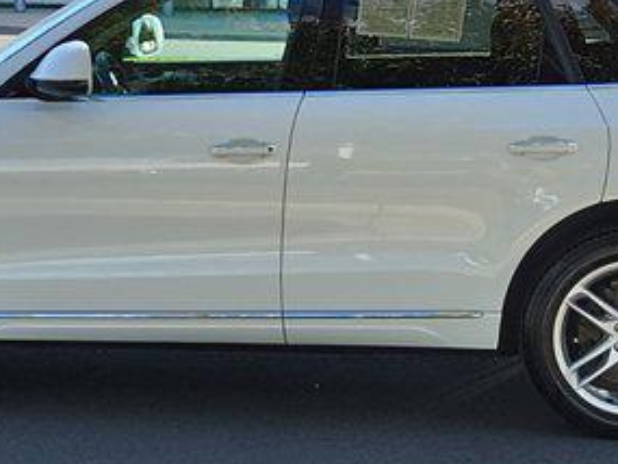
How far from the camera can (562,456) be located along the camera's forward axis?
5218 mm

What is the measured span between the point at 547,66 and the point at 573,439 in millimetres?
1378

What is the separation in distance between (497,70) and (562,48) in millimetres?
247

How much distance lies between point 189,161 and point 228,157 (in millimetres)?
142

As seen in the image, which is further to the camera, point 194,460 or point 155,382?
point 155,382

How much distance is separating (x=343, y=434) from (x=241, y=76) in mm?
1380

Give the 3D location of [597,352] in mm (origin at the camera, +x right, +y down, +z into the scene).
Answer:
(1043, 435, 5317)

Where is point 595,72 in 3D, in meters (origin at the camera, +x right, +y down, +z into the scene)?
(1.03, -0.58, 5.28)

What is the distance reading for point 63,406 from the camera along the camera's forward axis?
18.6 feet

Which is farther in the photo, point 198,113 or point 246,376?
point 246,376

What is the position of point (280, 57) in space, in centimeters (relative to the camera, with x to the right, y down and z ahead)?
(-10, -64, 528)

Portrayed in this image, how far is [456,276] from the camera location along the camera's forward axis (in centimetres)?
521

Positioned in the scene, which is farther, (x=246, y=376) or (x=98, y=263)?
(x=246, y=376)

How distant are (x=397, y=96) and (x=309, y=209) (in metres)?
0.52

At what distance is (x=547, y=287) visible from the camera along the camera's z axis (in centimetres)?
524

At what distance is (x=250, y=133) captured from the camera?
16.9 feet

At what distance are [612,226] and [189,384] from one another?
188 cm

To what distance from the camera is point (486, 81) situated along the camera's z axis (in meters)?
5.28

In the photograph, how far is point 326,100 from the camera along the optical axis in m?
5.21

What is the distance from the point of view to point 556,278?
523 cm

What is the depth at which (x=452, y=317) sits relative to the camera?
17.2 ft
